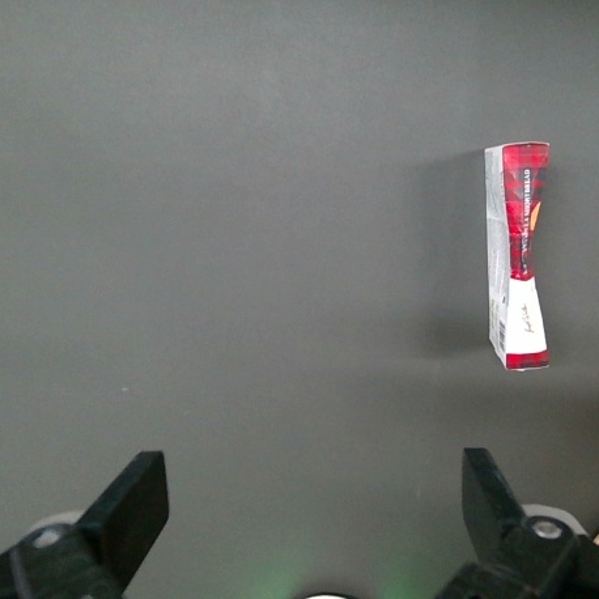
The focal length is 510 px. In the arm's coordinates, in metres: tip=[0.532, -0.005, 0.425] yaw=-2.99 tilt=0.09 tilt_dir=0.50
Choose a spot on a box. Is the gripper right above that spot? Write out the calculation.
Box: pixel (517, 166)
Spot straight below the gripper: (364, 265)
Gap right in the picture ≈ 0.137 m
Gap up in the picture ≈ 0.102 m
Picture right, in the arm's axes = (cos(yaw), sin(yaw)) = (cos(-2.99), sin(-2.99)) = (-0.989, -0.151)
Picture up, in the arm's axes = (-sin(yaw), cos(yaw)) = (0.151, -0.989)
Move = gap right · picture right + gap up · picture up = 0.137 · (-0.989, -0.151) + 0.102 · (0.151, -0.989) = (-0.120, -0.122) m
New position = tip + move = (0.532, -0.005) + (-0.120, -0.122) = (0.412, -0.127) m
Distance to move = √((-0.120)² + (-0.122)²) = 0.171 m
Lined up (within 0.02 m)? 0.171 ≥ 0.02, so no
